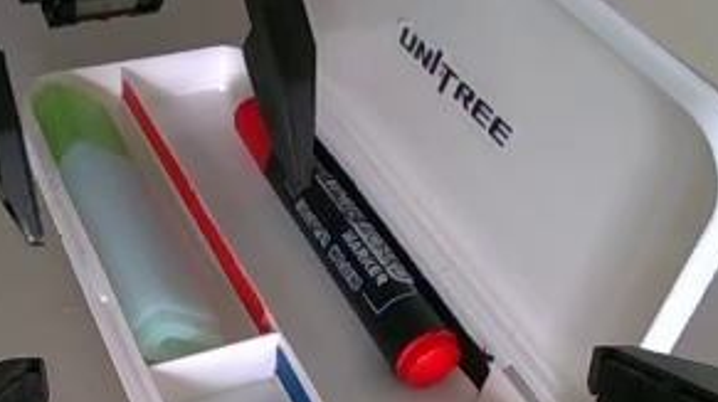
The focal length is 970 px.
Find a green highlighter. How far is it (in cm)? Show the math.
Location: (151, 277)
Endpoints: (89, 234), (154, 204)
Size in the image = √((154 - 89)² + (234 - 204)²) = 72 px
Real size ≈ 2.2 cm
Depth = focal length · real size / size in the image = 970 · 2.2 / 72 = 29.6 cm
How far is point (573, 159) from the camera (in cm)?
21.8
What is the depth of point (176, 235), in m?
0.30
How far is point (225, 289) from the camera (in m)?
0.28
